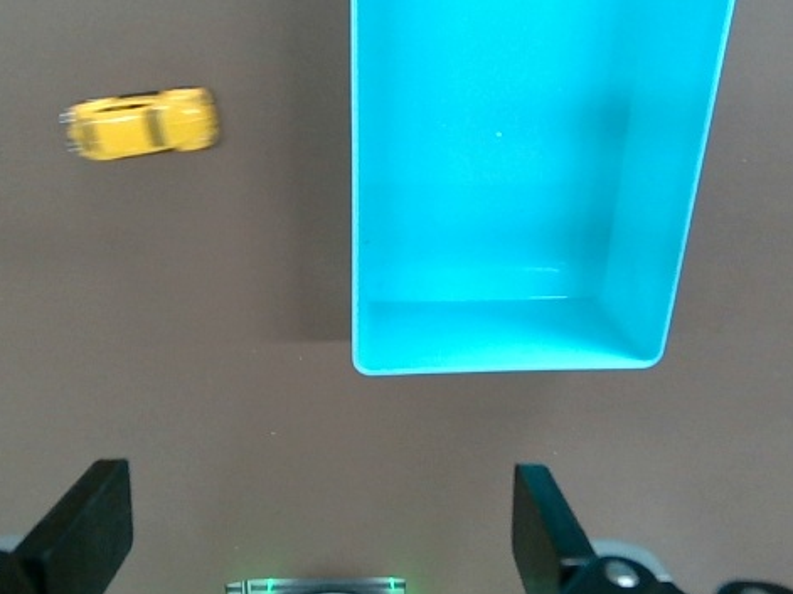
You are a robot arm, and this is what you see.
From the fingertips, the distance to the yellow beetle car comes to 386 millimetres.
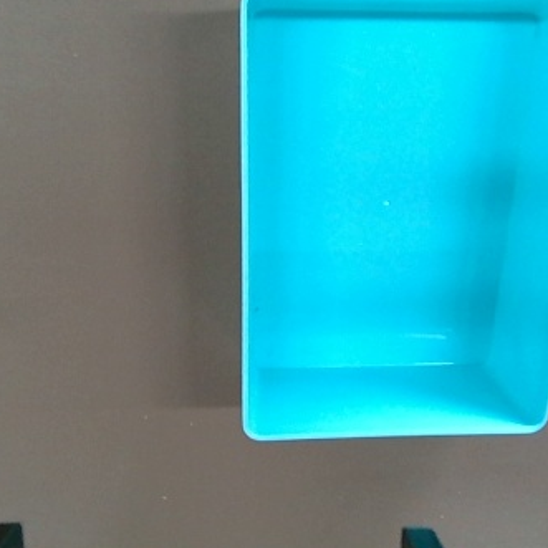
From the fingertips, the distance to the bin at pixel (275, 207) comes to 396 millimetres.
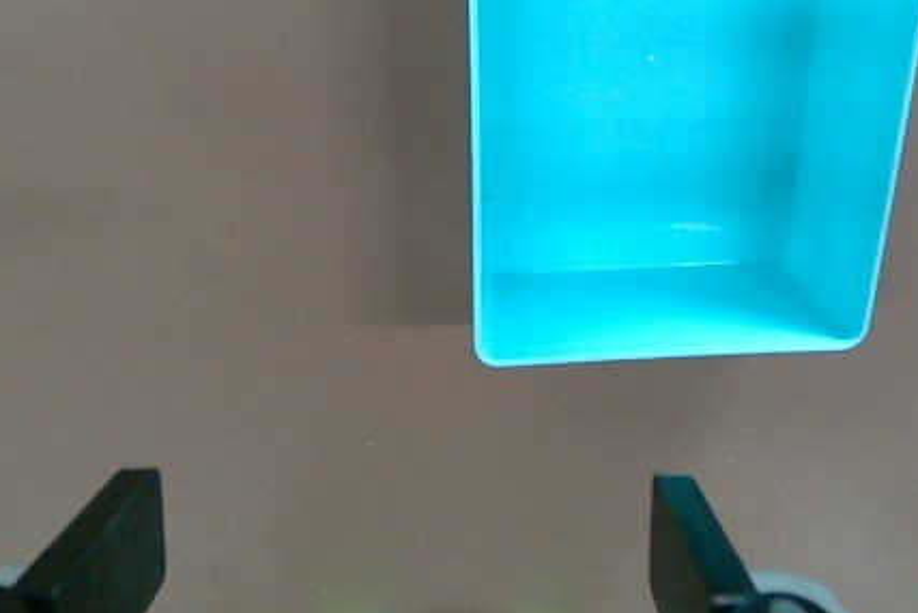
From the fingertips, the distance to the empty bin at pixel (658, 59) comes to 426 millimetres.
